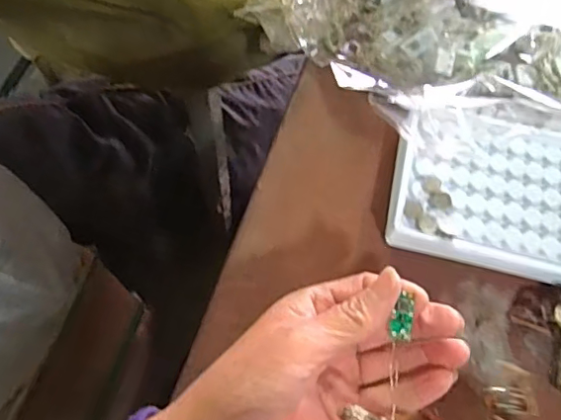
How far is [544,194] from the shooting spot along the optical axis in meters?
0.347

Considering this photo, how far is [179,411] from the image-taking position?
0.794ft

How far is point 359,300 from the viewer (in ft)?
0.843

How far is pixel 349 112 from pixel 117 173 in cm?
48.0

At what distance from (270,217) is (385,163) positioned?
91mm

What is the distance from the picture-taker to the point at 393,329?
0.252m

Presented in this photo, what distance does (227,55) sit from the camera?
49.6 cm

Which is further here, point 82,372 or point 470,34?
point 82,372

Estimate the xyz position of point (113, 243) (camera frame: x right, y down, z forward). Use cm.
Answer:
(-24.5, 4.6, 82.7)

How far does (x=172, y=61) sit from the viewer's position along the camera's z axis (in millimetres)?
504

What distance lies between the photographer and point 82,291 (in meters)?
0.597

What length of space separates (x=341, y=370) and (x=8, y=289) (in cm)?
24.8

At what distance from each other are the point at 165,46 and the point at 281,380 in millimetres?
335

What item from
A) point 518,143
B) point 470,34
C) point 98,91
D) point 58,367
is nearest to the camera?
point 518,143

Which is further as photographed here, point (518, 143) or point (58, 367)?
point (58, 367)

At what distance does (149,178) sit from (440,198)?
1.848 ft

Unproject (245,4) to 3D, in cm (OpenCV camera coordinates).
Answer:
(-2.5, -14.8, 38.2)

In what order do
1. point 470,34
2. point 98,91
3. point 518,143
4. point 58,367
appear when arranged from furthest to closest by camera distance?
1. point 98,91
2. point 58,367
3. point 470,34
4. point 518,143

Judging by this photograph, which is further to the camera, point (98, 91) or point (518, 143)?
point (98, 91)

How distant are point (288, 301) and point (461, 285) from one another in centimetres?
13.5

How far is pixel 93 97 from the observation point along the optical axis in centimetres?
78.1

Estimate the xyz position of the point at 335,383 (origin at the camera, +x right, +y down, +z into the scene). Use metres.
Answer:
(0.027, 0.084, 0.284)

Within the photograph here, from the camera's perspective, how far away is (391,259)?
35.8 cm
